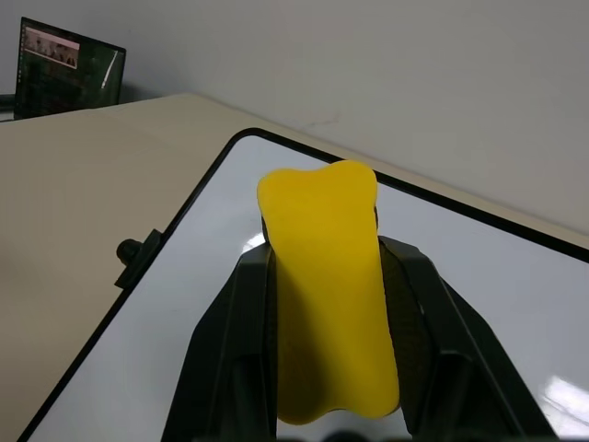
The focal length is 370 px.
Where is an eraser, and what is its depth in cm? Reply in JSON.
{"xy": [329, 286], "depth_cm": 9.2}
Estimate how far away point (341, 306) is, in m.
0.090
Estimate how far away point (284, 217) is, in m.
0.100
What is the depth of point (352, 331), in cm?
8.9
